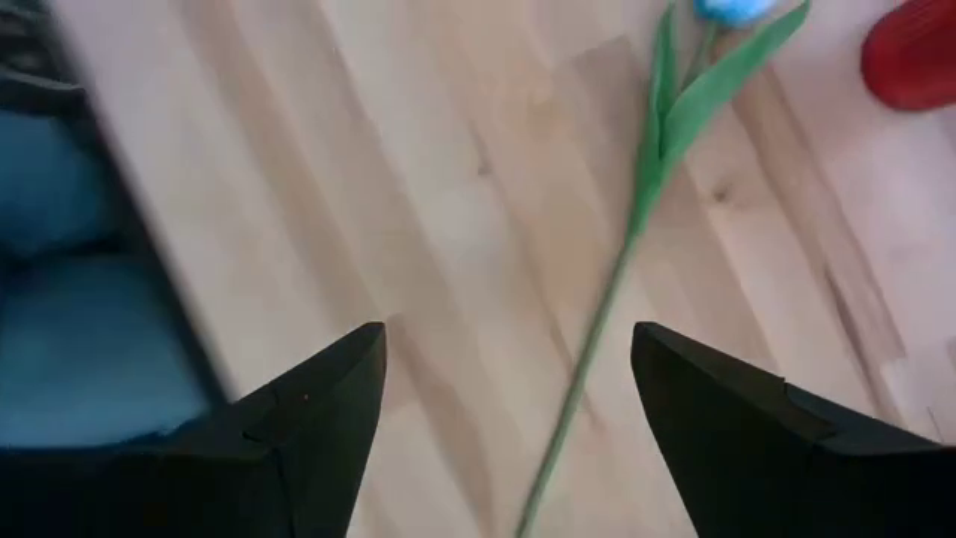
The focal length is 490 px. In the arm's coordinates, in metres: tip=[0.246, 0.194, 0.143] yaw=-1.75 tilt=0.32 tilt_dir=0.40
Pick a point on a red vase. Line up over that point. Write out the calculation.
Red vase: at (913, 53)
Spot straight below the gripper: (546, 273)
Offset right in the image ≈ 0.150 m
Offset up in the image ≈ 0.097 m
Image right, in the arm's axes = (cos(yaw), sin(yaw)) = (cos(-1.75), sin(-1.75)) = (-0.178, -0.984)
Image up, in the arm's axes = (-sin(yaw), cos(yaw)) = (0.984, -0.178)
Move = offset right × image right + offset up × image up = 0.150 × (-0.178, -0.984) + 0.097 × (0.984, -0.178) = (0.069, -0.165) m
Goal = tip + move = (0.246, 0.194) + (0.069, -0.165) = (0.315, 0.029) m
Distance to move = √(0.069² + (-0.165)²) = 0.179 m
Lined up before moving (within 0.02 m)? 0.179 ≥ 0.02, so no
